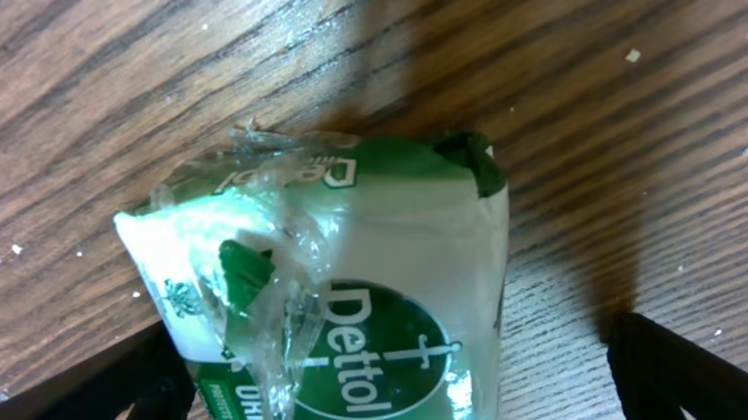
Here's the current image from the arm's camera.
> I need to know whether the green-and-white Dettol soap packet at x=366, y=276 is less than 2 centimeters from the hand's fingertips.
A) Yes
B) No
B
